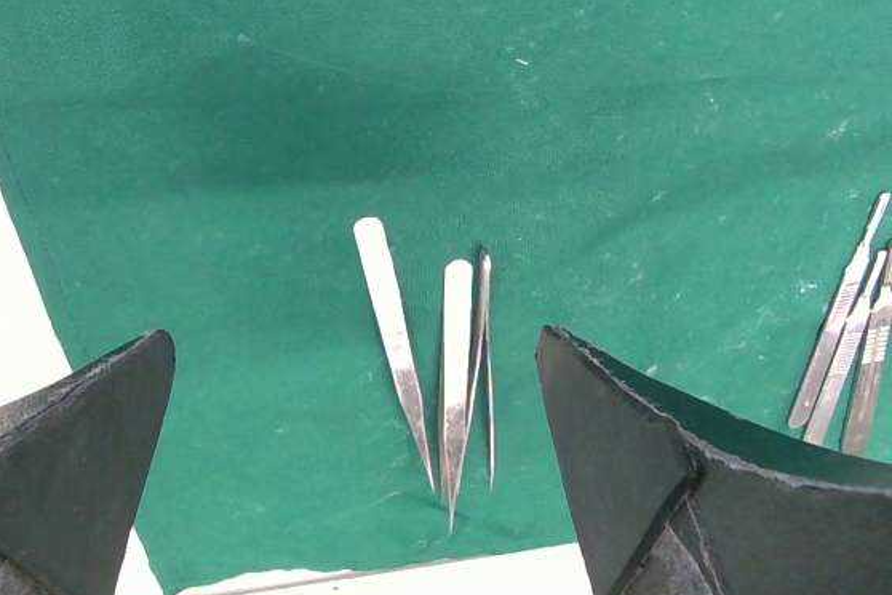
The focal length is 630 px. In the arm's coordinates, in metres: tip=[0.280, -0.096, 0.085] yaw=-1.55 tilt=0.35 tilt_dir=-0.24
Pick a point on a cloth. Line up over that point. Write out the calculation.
Cloth: at (598, 63)
Going straight down, the gripper lands at: (344, 205)
Error right in the image ≈ 0.080 m
Error up in the image ≈ 0.046 m
Image right, in the arm's axes = (cos(yaw), sin(yaw)) = (cos(-1.55), sin(-1.55)) = (0.021, -1.000)
Image up, in the arm's axes = (-sin(yaw), cos(yaw)) = (1.000, 0.021)
Move = error right × image right + error up × image up = 0.080 × (0.021, -1.000) + 0.046 × (1.000, 0.021) = (0.048, -0.079) m
Target = tip + move = (0.280, -0.096) + (0.048, -0.079) = (0.328, -0.175) m
Distance to move = √(0.048² + (-0.079)²) = 0.092 m
Lined up to begin with (within 0.02 m)? 0.092 ≥ 0.02, so no
